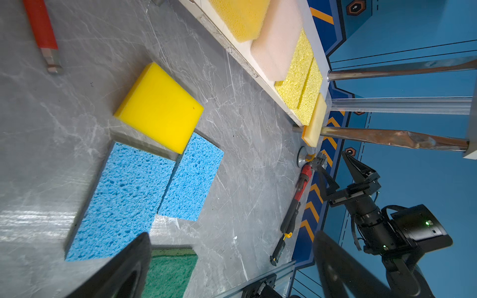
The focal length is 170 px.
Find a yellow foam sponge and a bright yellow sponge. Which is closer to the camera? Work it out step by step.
Yellow foam sponge: pixel (158, 109), depth ≈ 19.6 cm
Bright yellow sponge: pixel (303, 112), depth ≈ 36.7 cm
Compare the depths: 19.6 < 36.7
Answer: yellow foam sponge
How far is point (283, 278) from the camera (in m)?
0.679
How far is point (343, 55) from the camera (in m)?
0.597
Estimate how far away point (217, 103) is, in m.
0.292
